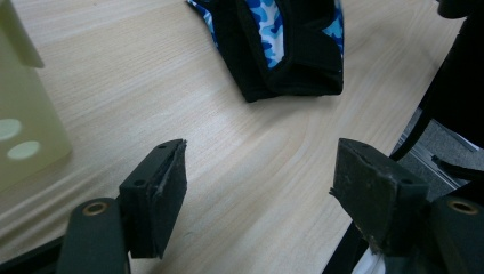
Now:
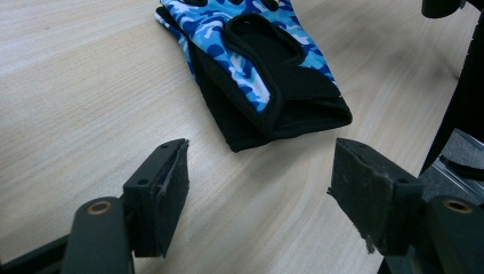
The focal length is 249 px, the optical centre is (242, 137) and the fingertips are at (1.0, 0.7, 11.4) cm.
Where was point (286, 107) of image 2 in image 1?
[291, 69]
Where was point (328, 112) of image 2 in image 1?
[323, 80]
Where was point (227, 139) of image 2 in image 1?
[243, 92]
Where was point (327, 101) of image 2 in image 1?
[327, 72]
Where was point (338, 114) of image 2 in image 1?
[330, 84]
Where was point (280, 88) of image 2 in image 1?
[294, 51]
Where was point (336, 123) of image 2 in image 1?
[326, 91]
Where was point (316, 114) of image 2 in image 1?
[315, 81]
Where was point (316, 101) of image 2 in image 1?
[318, 70]
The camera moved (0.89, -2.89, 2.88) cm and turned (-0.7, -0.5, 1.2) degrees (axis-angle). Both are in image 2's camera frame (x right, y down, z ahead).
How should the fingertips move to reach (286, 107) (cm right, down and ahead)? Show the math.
In image 1: (291, 69)
Lens distortion: small
Without the rotation = (291, 69) rotated by (0.7, 0.5, -1.2) degrees = (292, 65)
Disparity in y = 65 - 107 = -42 px
Pixels from centre = 65 - 137 = -72 px
Depth = (focal length × move down - pixels from centre × move ahead) / disparity = (249 × (-2.89) - (-72) × 2.88) / (-42) = (-719.61 - (-207.36)) / (-42) = -512.25 / (-42) = 12.2 cm
Right of the camera = (x - centre x) × depth / focal length = (286 - 242) × 12.2 / 249 = 2.2 cm
Down from the camera = (y - centre y) × depth / focal length = (107 - 137) × 12.2 / 249 = -1.5 cm
From the fingertips = (right, down, depth) - fingertips = (2.2, -1.5, 12.2) - (1.0, 0.7, 11.4) = (1.2, -2.2, 0.8) cm
Is that point where the fingertips would close? no
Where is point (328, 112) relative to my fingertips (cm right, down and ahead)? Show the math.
In image 1: (323, 80)
Lens distortion: small
Without the rotation = (323, 80) rotated by (0.7, 0.5, -1.2) degrees = (324, 75)
Disparity in y = 75 - 112 = -37 px
Pixels from centre = 75 - 137 = -62 px
Depth = (focal length × move down - pixels from centre × move ahead) / disparity = (249 × (-2.89) - (-62) × 2.88) / (-37) = (-719.61 - (-178.56)) / (-37) = -541.05 / (-37) = 14.6 cm
Right of the camera = (x - centre x) × depth / focal length = (328 - 242) × 14.6 / 249 = 5.0 cm
Down from the camera = (y - centre y) × depth / focal length = (112 - 137) × 14.6 / 249 = -1.5 cm
From the fingertips = (right, down, depth) - fingertips = (5.0, -1.5, 14.6) - (1.0, 0.7, 11.4) = (4.0, -2.2, 3.2) cm
Is that point where the fingertips would close? no
